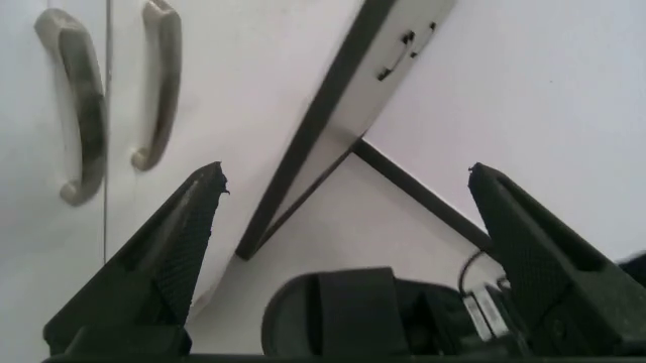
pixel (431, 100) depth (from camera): 113 cm.
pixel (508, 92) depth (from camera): 107 cm.
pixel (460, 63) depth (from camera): 104 cm.
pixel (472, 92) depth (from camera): 111 cm.
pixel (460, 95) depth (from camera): 113 cm.
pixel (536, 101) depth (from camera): 103 cm.
